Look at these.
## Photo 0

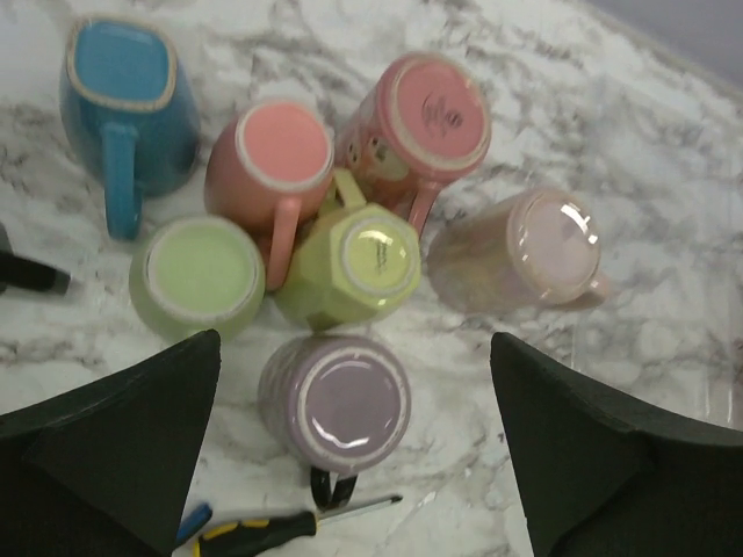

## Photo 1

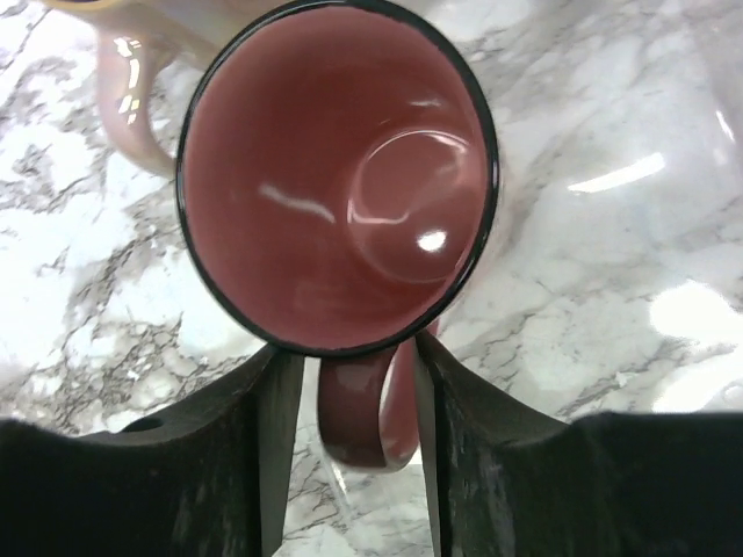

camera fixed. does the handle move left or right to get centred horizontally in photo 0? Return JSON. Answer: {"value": "right"}
